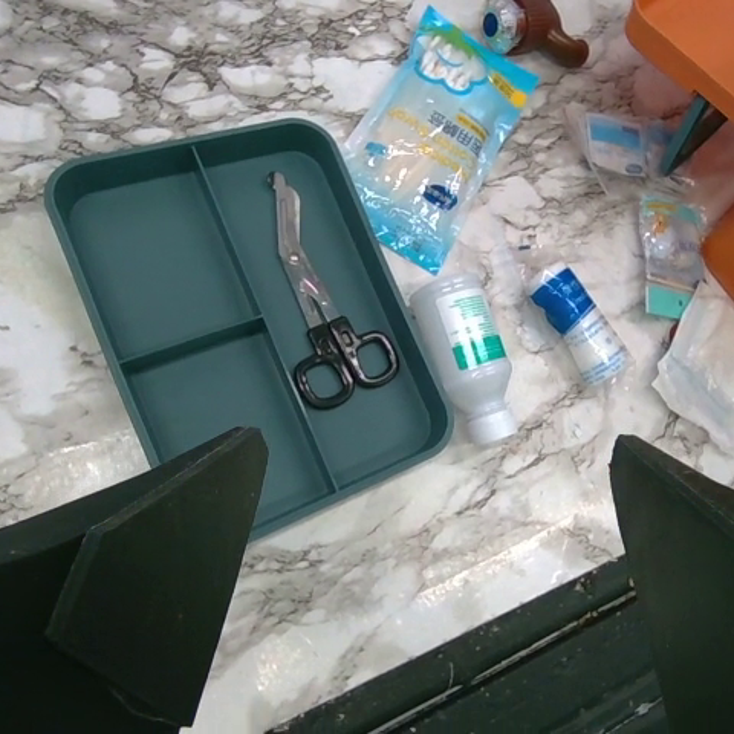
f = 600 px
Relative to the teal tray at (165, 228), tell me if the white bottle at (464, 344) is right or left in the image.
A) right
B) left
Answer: A)
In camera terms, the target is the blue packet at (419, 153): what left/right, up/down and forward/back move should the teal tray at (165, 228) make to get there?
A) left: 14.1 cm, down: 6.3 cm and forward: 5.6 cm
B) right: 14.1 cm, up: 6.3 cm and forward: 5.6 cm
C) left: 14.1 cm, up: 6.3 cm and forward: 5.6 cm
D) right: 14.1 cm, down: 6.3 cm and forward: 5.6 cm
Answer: B)
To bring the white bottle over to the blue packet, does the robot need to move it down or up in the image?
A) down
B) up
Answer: B)
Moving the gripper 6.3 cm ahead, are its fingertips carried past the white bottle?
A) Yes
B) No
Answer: B)
